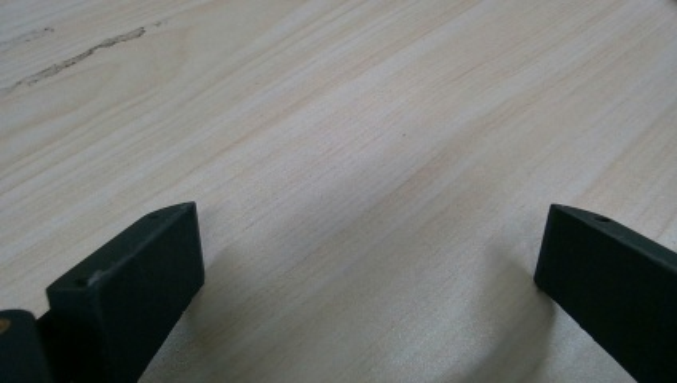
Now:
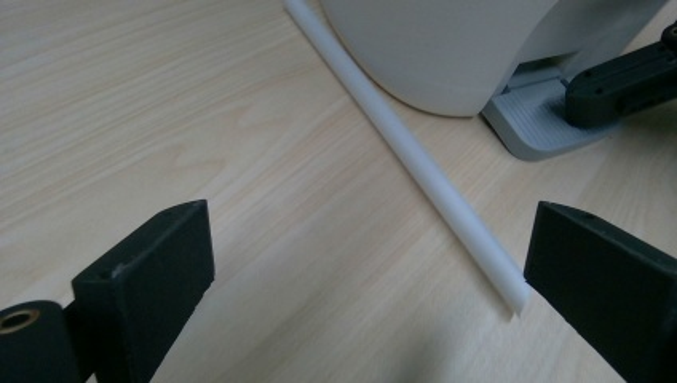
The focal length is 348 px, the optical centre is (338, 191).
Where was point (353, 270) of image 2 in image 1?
[573, 16]
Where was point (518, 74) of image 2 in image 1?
out of view
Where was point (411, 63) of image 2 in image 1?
out of view
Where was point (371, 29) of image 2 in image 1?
out of view
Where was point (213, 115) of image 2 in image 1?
out of view
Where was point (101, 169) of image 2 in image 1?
out of view
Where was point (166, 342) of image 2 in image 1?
on the gripper
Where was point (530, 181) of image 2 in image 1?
out of view
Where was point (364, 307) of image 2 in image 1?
[589, 40]
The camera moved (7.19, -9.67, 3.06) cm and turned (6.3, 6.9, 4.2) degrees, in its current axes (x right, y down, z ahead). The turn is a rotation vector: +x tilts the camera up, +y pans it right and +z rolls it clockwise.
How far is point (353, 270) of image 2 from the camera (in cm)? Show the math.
Match in image 1: (573, 16)
Lens distortion: small
Without the rotation = (573, 16) rotated by (-6.3, -6.9, -4.2) degrees = (497, 58)
Disparity in y = 58 - 270 = -212 px
Pixels from centre = 58 - 191 = -133 px
Depth = (focal length · move down - pixels from centre · move ahead) / disparity = (348 · (-9.67) - (-133) · 3.06) / (-212) = (-3365.16 - (-406.98)) / (-212) = -2958.18 / (-212) = 14.0 cm
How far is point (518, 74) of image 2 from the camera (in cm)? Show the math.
Match in image 1: out of view, so can't triangulate
Depth ≈ 18.9 cm
